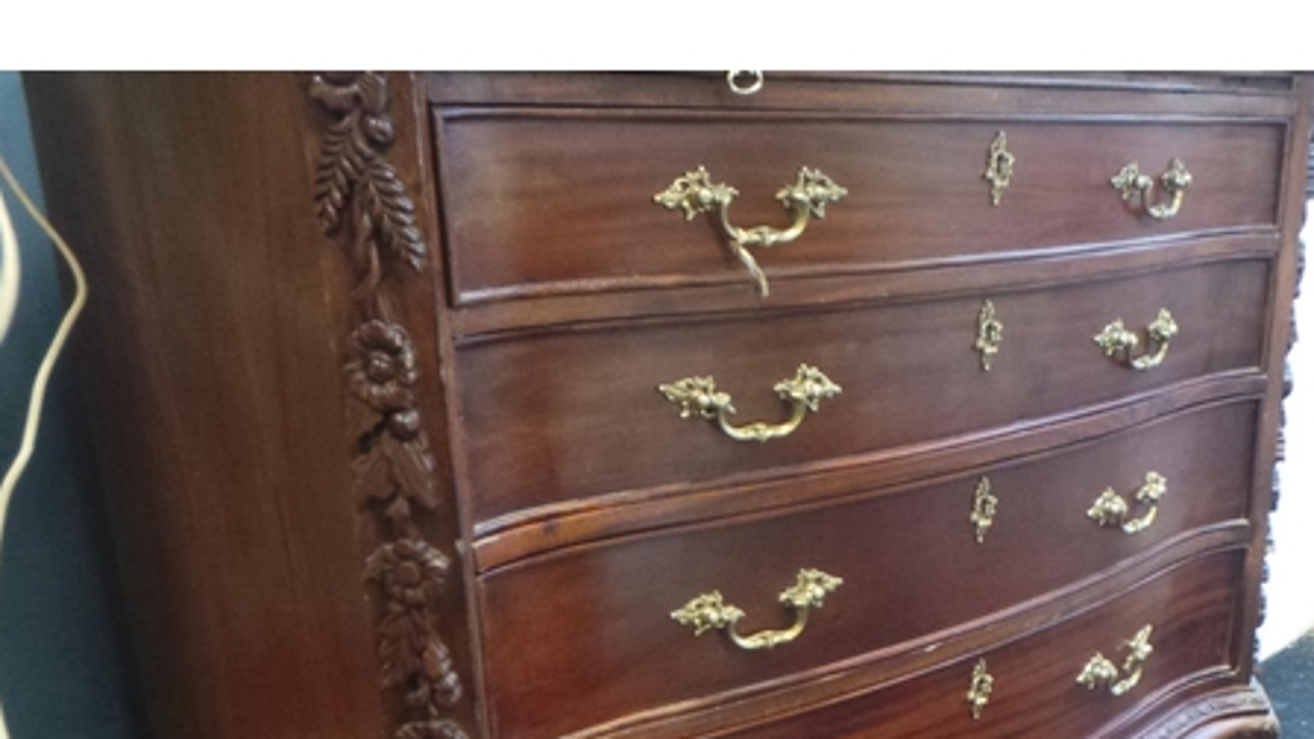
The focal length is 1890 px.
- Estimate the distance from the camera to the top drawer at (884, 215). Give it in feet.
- 5.0 feet
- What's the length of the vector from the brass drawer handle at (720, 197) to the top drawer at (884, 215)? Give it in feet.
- 0.6 feet
